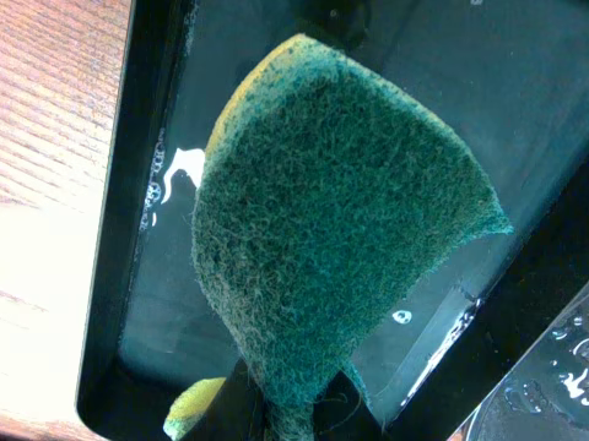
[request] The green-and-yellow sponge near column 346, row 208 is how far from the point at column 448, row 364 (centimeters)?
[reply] 18.9
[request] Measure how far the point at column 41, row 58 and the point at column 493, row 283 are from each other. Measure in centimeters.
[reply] 23.1
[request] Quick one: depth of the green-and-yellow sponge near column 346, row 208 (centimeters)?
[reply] 6.7
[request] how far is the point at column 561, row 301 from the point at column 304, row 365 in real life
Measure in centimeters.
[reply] 14.5
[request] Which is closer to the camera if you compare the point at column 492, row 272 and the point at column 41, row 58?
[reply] point at column 41, row 58
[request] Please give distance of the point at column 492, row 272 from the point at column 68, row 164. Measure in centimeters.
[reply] 21.2
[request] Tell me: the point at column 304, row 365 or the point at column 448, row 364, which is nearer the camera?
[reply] point at column 304, row 365
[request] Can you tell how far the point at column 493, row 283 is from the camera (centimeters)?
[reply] 20.3
